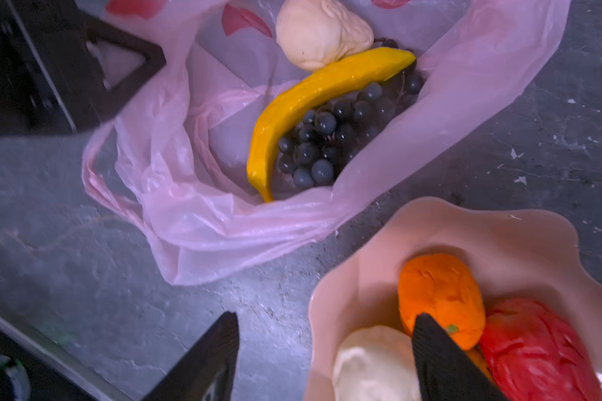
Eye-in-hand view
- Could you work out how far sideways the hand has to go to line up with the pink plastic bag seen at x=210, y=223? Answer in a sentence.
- Measured sideways from the fingers, the position of the pink plastic bag seen at x=210, y=223 is 8.9 centimeters left.
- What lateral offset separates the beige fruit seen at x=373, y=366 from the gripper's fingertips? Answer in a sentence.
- In the left-right direction, the beige fruit seen at x=373, y=366 is displaced from the claw by 3.4 centimeters right.
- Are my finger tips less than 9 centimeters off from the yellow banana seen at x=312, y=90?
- No
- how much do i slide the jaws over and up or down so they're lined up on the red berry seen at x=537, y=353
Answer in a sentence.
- For a straight-on approach to the red berry seen at x=537, y=353, shift the end effector 14.0 centimeters right and 8.8 centimeters down.
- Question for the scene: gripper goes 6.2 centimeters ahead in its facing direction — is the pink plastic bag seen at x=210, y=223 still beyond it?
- Yes
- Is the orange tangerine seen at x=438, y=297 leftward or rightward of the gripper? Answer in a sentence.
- Relative to my fingers, the orange tangerine seen at x=438, y=297 is on my right.
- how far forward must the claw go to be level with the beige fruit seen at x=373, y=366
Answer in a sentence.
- Ignoring sideways offset, the beige fruit seen at x=373, y=366 is ahead of the fingertips along the tool axis by 4.6 centimeters.
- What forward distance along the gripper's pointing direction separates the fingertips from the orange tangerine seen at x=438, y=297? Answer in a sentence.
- The axial distance from the jaws to the orange tangerine seen at x=438, y=297 is 6.3 centimeters.
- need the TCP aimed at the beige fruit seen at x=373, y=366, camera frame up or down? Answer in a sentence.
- Per the wrist feed, pointing the jaws at the beige fruit seen at x=373, y=366 needs a move down.
